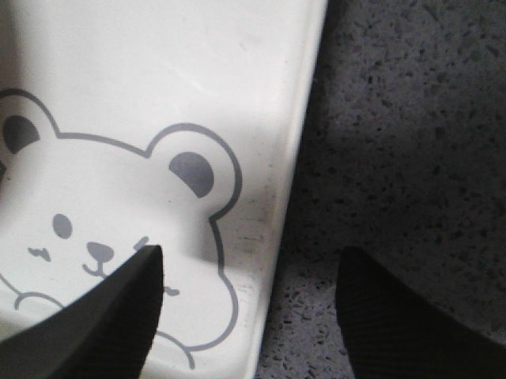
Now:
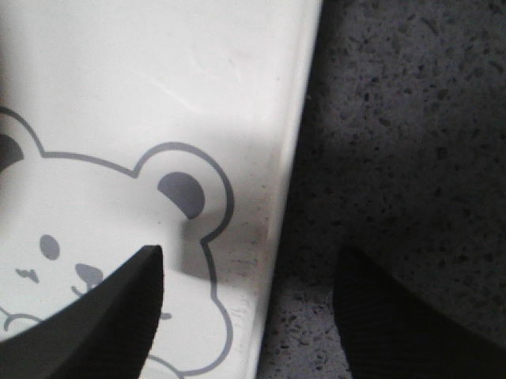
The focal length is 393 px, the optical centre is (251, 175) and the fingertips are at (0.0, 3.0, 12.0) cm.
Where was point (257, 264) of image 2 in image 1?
[264, 241]
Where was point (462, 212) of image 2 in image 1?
[458, 190]
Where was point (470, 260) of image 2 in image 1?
[466, 236]
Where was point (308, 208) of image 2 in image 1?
[313, 187]
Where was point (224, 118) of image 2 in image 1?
[235, 100]
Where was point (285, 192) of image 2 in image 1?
[291, 173]
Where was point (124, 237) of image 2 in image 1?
[136, 216]
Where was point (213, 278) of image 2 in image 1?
[221, 255]
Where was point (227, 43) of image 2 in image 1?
[240, 29]
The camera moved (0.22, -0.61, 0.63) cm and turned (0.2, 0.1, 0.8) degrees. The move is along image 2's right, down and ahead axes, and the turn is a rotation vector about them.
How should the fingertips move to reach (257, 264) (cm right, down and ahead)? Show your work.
In image 1: (264, 241)
Lens distortion: small
Corrected for the turn = (264, 241) rotated by (-0.2, -0.1, -0.8) degrees = (264, 242)
Shift in y = 242 - 264 = -22 px
Pixels from centre = 242 - 175 = 67 px
Depth = (focal length · move down - pixels from centre · move ahead) / shift = (393 · (-0.61) - 67 · 0.63) / (-22) = (-239.73 - 42.21) / (-22) = -281.94 / (-22) = 12.8 cm
Right of the camera = (x - centre x) · depth / focal length = (257 - 251) · 12.8 / 393 = 0.2 cm
Down from the camera = (y - centre y) · depth / focal length = (264 - 175) · 12.8 / 393 = 2.9 cm
From the fingertips = (right, down, depth) - fingertips = (0.2, 2.9, 12.8) - (0.0, 3.0, 12.0) = (0.2, -0.1, 0.8) cm
Between the fingers? maybe
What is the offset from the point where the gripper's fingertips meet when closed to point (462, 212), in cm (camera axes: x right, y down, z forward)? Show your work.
In image 1: (458, 190)
Lens distortion: small
Corrected for the turn = (458, 190) rotated by (-0.2, -0.1, -0.8) degrees = (457, 188)
Shift in y = 188 - 212 = -24 px
Pixels from centre = 188 - 175 = 13 px
Depth = (focal length · move down - pixels from centre · move ahead) / shift = (393 · (-0.61) - 13 · 0.63) / (-24) = (-239.73 - 8.19) / (-24) = -247.92 / (-24) = 10.3 cm
Right of the camera = (x - centre x) · depth / focal length = (462 - 251) · 10.3 / 393 = 5.5 cm
Down from the camera = (y - centre y) · depth / focal length = (212 - 175) · 10.3 / 393 = 1.0 cm
From the fingertips = (right, down, depth) - fingertips = (5.5, 1.0, 10.3) - (0.0, 3.0, 12.0) = (5.5, -2.0, -1.7) cm
Between the fingers? no
